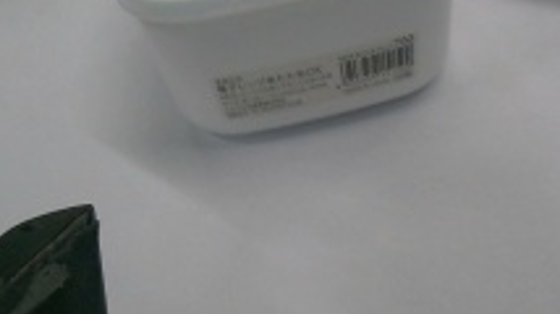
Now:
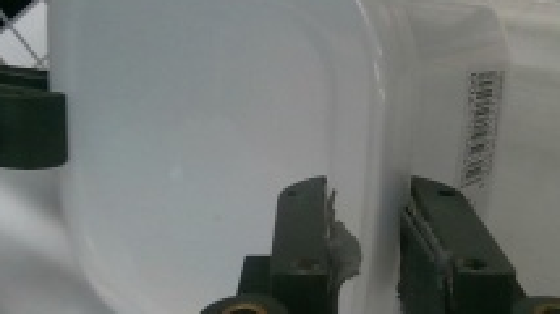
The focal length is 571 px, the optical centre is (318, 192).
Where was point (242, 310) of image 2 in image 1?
on the gripper
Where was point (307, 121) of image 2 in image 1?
out of view
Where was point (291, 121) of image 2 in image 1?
out of view
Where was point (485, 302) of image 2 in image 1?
on the gripper
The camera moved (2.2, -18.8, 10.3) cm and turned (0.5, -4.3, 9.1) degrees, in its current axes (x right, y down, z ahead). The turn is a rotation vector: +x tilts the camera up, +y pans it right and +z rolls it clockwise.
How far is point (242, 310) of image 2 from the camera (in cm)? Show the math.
In image 1: it moves with the camera, so can't triangulate
Depth by eye ≈ 7.0 cm
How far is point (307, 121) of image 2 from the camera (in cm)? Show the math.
In image 1: out of view, so can't triangulate
Depth by eye ≈ 11.0 cm
